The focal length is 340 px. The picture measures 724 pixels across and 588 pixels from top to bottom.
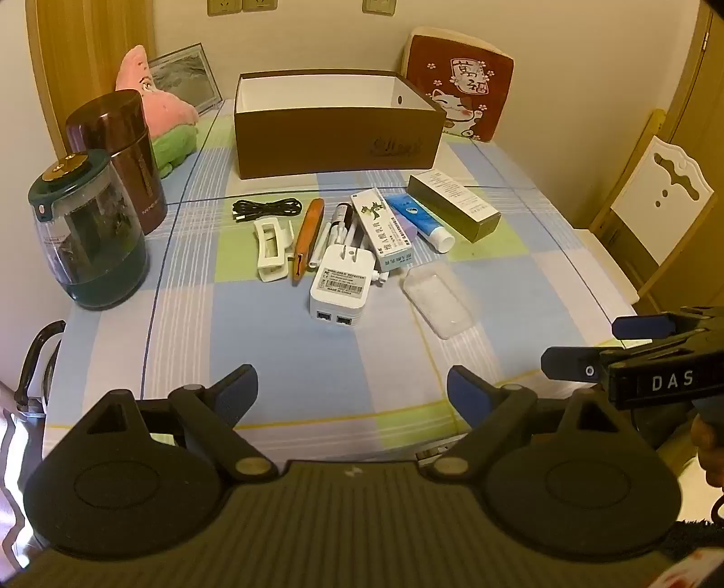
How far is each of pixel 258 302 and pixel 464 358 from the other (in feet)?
0.755

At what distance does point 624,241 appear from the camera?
137.6cm

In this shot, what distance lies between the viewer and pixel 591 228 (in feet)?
3.644

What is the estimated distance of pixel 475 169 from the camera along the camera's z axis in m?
0.610

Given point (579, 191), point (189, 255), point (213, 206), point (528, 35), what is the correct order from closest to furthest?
point (189, 255)
point (213, 206)
point (528, 35)
point (579, 191)

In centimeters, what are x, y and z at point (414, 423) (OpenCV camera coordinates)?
(5.7, 12.4, 28.7)

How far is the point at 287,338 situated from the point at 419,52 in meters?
0.626

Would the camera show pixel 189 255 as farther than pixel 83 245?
Yes

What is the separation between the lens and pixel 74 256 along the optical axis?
0.831 ft

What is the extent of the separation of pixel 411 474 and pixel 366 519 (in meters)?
0.015

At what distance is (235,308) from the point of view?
35.1 cm

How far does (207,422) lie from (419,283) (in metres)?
0.347

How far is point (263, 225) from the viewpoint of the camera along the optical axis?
410 millimetres

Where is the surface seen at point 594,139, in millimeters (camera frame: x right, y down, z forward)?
(1041, -639, 1065)

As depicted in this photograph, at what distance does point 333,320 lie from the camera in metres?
0.345

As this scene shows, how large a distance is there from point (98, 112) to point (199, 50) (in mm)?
490

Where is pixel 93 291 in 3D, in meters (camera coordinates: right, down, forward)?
(-0.281, 0.004, 0.288)

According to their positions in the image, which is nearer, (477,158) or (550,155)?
(477,158)

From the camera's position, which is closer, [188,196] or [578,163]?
[188,196]

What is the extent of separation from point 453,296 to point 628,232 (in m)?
1.680

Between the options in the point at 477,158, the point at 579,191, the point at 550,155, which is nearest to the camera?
the point at 477,158

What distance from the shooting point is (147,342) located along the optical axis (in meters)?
0.309

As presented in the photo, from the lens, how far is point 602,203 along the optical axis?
139.3 centimetres
